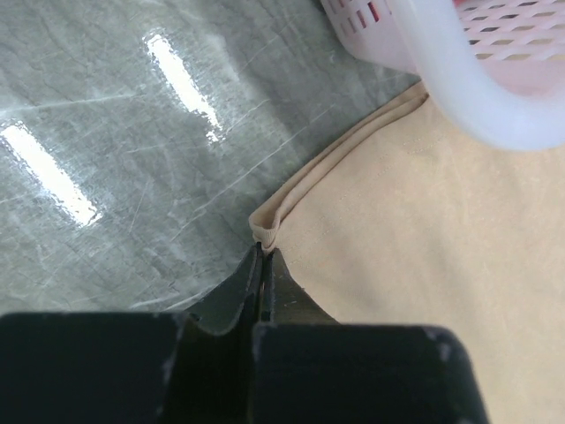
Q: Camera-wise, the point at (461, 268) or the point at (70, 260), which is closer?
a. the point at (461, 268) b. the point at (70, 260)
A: b.
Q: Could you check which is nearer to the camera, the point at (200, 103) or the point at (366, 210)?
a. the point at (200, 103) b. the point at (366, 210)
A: a.
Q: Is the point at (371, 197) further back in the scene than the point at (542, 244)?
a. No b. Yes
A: a.
